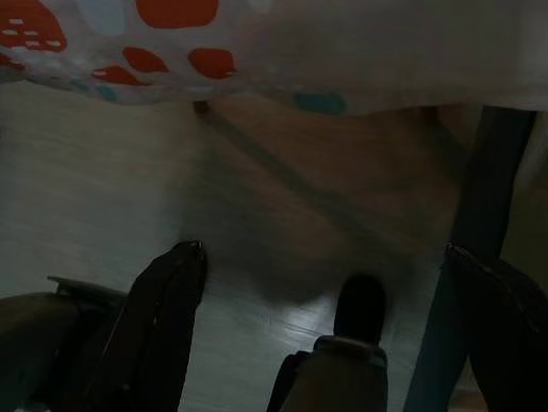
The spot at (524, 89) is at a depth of 0.20 m.
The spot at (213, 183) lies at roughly 0.69 m from the camera.
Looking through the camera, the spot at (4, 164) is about 0.79 m away.
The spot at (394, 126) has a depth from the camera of 0.63 m.
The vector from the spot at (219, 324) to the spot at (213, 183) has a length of 0.22 m.
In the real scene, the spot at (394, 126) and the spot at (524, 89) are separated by 0.44 m, point to point.
